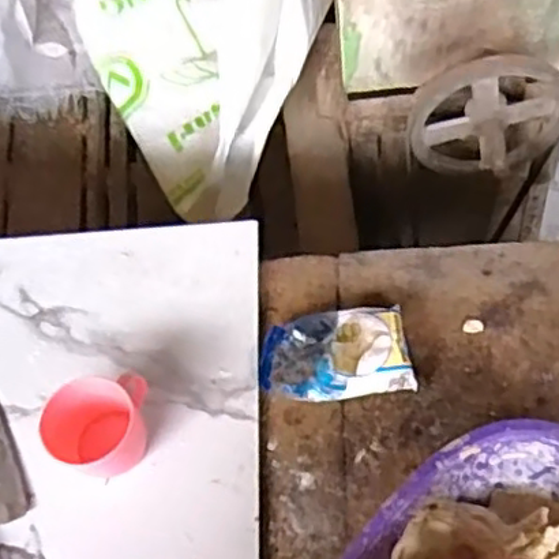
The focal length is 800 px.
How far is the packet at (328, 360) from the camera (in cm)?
71.1
